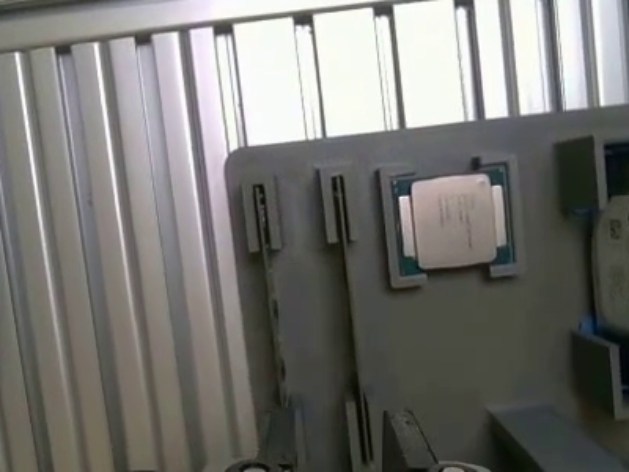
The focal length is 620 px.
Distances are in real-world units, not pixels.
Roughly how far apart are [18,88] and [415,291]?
0.23 m

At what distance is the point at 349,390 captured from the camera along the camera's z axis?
12.14 inches

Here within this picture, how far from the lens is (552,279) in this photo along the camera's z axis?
12.21 inches

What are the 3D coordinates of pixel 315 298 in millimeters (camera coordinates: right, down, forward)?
(0, 31, 307)

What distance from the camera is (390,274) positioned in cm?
29.7

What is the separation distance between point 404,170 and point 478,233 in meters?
0.04

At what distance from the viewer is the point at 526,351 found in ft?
1.02

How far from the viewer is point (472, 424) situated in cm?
31.1

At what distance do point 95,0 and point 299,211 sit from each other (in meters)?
0.15

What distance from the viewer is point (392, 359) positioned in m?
0.31

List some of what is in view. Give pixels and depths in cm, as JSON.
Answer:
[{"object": "CPU", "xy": [453, 219], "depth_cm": 29.3}, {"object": "tray", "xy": [478, 359], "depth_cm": 31.0}, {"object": "ram", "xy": [351, 318], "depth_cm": 30.3}]

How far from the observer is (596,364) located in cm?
28.7

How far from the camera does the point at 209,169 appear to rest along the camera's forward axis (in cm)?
31.3

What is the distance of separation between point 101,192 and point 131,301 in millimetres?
58

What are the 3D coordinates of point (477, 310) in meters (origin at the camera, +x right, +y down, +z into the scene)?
(0.080, 0.037, 0.309)
